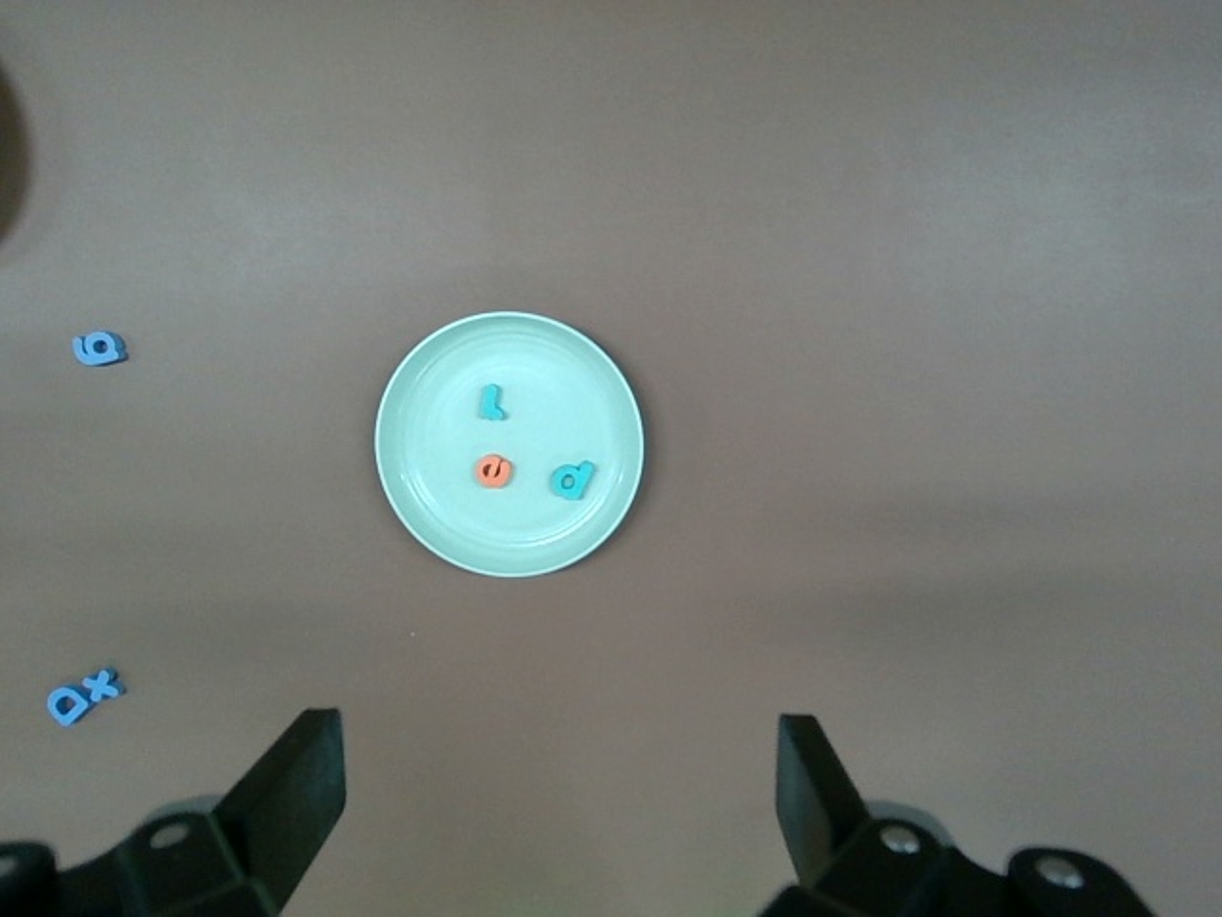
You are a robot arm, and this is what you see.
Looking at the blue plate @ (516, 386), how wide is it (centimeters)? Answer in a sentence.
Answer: The real width of the blue plate @ (516, 386) is roughly 19.9 cm.
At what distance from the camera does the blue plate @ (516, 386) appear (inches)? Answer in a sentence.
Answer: The blue plate @ (516, 386) appears at a camera distance of 22.1 in.
